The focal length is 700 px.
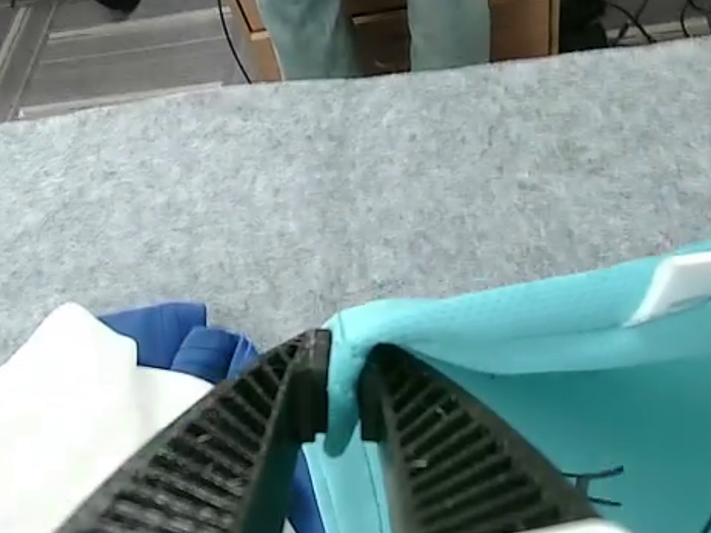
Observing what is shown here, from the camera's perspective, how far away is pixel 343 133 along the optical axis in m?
0.348

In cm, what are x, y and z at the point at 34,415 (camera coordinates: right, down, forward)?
(-9.4, 4.3, 21.1)

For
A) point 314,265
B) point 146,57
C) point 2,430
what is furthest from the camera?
point 146,57

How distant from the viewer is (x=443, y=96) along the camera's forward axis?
1.136 feet

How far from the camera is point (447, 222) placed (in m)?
0.311

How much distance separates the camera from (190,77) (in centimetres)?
144.0

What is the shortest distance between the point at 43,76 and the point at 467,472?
5.448ft

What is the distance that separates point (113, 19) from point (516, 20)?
3.098 feet

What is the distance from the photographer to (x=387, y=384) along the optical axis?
11.4 cm

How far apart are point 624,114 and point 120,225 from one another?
248mm

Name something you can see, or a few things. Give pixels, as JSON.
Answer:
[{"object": "teal hem", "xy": [574, 336]}, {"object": "white label", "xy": [688, 281]}]

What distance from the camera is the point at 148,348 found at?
0.293 metres

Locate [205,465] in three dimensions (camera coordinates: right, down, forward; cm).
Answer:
(-2.0, 2.6, 9.5)

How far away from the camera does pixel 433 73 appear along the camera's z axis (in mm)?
355

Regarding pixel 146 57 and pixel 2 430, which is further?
pixel 146 57

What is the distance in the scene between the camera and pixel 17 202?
0.373m

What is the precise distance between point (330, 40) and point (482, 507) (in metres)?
0.953

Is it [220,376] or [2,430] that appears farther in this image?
[220,376]
